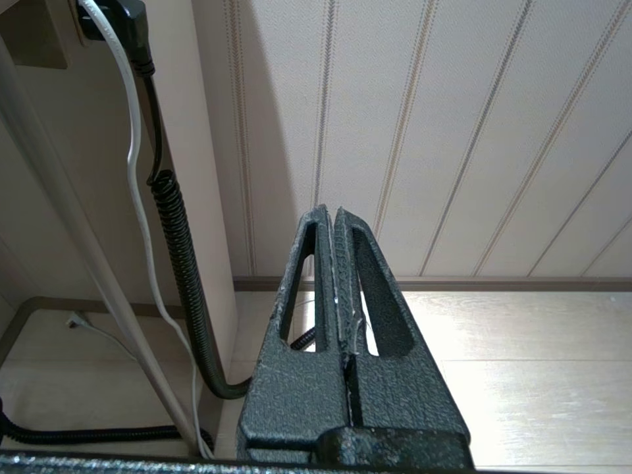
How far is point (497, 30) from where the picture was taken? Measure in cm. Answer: 54.6 cm.
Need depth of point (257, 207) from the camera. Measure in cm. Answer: 79.1 cm.
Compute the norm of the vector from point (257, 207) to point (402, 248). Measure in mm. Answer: 323 mm.
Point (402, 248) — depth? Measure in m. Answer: 0.906 m.
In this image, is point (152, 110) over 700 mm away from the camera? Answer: Nope.
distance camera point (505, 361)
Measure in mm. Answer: 884 mm.
